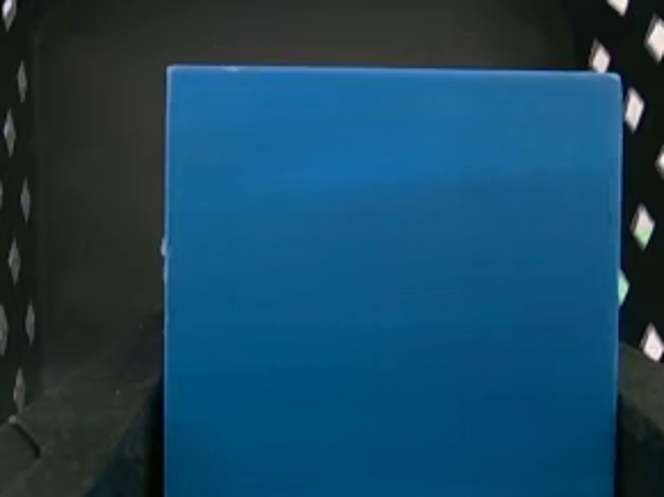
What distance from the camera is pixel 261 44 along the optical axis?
0.195 metres

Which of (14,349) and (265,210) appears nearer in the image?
(265,210)

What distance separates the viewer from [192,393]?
7.9 centimetres

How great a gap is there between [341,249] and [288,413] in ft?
0.050

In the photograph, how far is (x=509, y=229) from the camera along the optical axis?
0.265ft

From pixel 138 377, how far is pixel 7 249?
0.291ft

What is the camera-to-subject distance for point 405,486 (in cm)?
8.1

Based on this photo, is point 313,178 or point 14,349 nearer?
point 313,178

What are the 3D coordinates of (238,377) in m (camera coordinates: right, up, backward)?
(-0.008, -0.011, -0.080)

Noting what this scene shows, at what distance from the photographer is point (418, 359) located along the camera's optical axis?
0.081 meters

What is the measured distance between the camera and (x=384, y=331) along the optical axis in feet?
0.264

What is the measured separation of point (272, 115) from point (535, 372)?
0.033 meters

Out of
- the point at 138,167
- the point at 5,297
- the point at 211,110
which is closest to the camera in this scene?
the point at 211,110

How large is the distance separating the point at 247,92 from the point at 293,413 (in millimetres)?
29

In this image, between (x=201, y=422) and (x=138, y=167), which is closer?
(x=201, y=422)

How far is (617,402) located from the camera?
3.23 inches

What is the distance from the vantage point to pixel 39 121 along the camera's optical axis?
0.186m

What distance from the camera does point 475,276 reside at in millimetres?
81

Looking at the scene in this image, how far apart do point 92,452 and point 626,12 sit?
0.153 meters

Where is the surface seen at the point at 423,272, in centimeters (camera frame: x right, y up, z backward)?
(0.8, -0.2, -8.0)

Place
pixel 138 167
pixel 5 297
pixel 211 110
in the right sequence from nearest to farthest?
pixel 211 110
pixel 5 297
pixel 138 167

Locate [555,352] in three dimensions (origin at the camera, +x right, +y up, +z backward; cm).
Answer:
(2.0, -0.9, -8.2)
